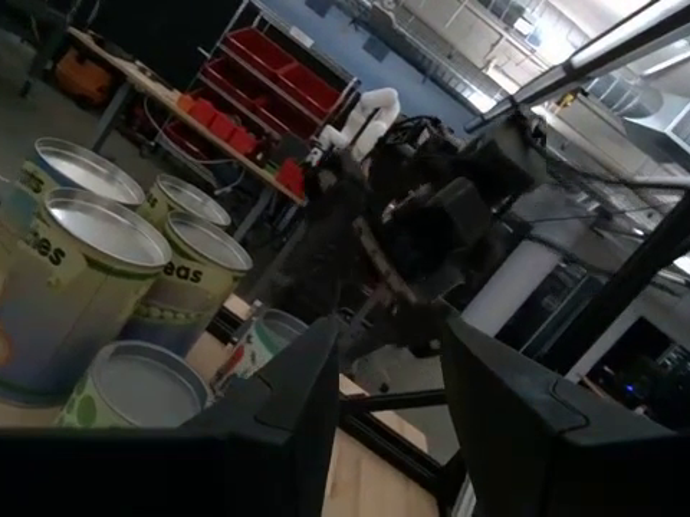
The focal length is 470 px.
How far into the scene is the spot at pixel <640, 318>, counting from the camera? 4.43m.
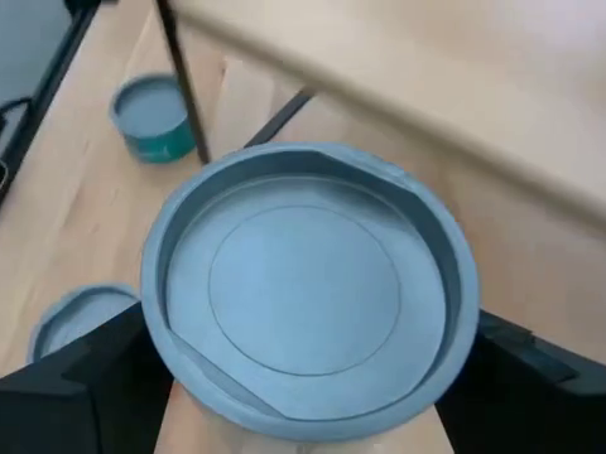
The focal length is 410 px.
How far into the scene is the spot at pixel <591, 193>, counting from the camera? 0.13m.
